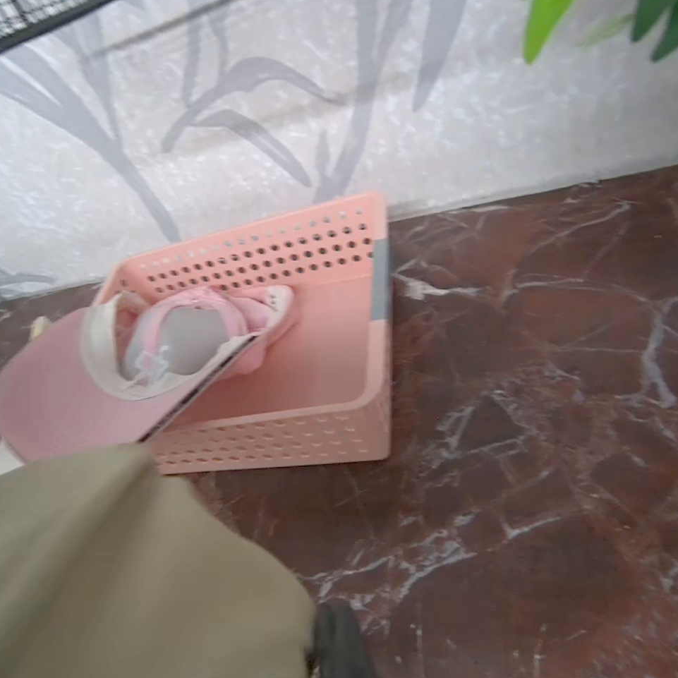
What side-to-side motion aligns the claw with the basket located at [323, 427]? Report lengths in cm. 1.0 centimeters right
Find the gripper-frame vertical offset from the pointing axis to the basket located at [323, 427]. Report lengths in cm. 9.6 centimeters down
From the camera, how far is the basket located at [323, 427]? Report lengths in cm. around 31.6 centimeters
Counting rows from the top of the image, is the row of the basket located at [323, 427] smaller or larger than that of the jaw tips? smaller
